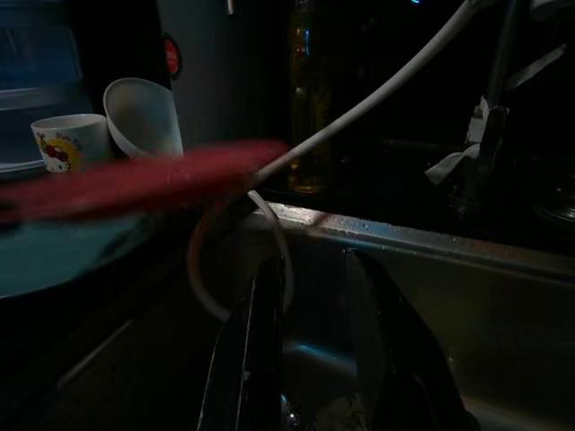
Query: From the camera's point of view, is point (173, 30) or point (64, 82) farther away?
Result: Point (64, 82).
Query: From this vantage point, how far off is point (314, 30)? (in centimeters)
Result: 37.4 centimetres.
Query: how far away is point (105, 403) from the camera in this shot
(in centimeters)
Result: 28.2 centimetres.
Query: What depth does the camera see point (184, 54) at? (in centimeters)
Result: 37.7 centimetres.
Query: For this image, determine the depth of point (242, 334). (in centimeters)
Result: 7.1 centimetres.
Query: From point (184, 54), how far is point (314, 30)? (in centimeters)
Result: 13.9 centimetres.
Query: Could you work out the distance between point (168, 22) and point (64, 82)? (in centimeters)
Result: 25.6 centimetres.
